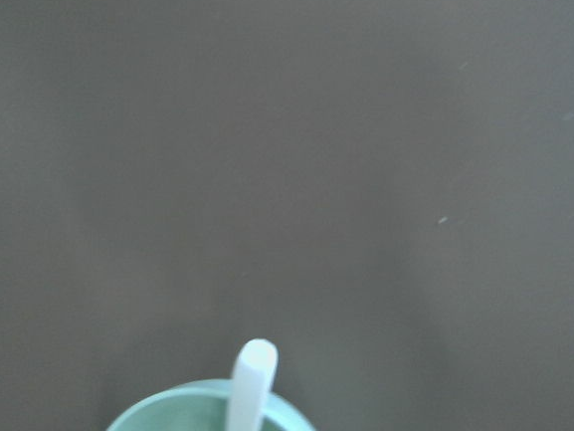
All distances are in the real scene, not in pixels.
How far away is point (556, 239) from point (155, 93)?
0.789 feet

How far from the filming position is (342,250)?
26.1cm

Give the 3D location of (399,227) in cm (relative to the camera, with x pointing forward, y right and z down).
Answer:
(25.3, 6.2, 0.7)

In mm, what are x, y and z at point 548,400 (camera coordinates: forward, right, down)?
(242, 136, 96)

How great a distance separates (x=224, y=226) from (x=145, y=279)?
63 millimetres

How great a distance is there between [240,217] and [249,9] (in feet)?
0.400

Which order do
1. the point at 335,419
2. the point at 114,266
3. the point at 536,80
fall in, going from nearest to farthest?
1. the point at 536,80
2. the point at 335,419
3. the point at 114,266

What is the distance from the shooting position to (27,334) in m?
0.311

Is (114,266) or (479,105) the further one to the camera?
(114,266)

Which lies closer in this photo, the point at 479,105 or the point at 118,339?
the point at 479,105

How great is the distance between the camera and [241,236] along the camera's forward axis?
274mm

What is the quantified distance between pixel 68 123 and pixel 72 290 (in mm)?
109

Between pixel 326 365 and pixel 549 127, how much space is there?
0.175m

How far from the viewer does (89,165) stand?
11.60 inches

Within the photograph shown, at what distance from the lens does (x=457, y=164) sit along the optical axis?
0.246 metres

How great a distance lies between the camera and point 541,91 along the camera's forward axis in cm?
23.6

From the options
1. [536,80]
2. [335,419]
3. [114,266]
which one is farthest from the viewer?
[114,266]

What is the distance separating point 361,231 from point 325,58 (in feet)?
0.327

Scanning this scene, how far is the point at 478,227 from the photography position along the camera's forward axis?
0.245m

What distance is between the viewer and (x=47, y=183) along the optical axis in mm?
302

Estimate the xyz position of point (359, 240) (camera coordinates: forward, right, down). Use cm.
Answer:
(25.8, 4.1, 1.4)

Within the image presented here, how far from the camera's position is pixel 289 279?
0.881ft

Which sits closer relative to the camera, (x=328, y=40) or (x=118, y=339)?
(x=328, y=40)
